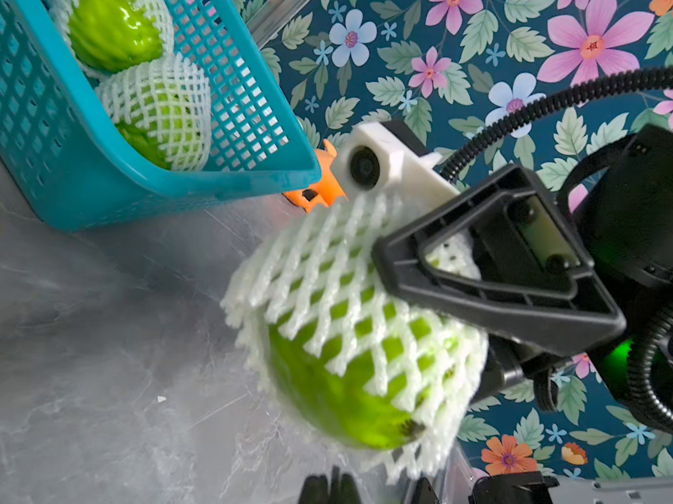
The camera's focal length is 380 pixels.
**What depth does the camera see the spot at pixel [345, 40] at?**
0.702 metres.

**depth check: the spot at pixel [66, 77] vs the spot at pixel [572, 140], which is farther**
The spot at pixel [572, 140].

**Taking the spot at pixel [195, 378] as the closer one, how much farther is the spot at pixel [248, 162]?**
0.136 metres.

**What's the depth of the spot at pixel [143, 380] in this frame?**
0.235 metres.

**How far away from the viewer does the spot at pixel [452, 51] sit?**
0.635 metres.

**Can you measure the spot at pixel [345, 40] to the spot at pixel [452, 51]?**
0.191 metres.

